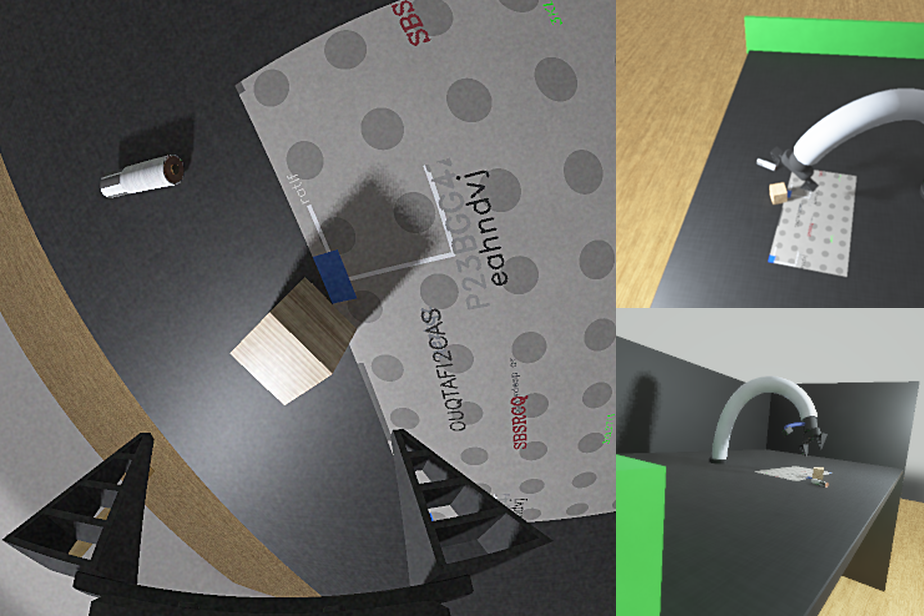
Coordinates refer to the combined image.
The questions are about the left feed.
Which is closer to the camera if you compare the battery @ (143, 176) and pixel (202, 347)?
the battery @ (143, 176)
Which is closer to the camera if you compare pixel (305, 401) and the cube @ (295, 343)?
the cube @ (295, 343)
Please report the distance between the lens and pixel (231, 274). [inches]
8.6 inches
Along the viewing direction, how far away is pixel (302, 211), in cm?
17.9 centimeters
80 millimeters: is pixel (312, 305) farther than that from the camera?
yes
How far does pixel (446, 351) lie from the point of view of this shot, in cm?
18.4 centimeters
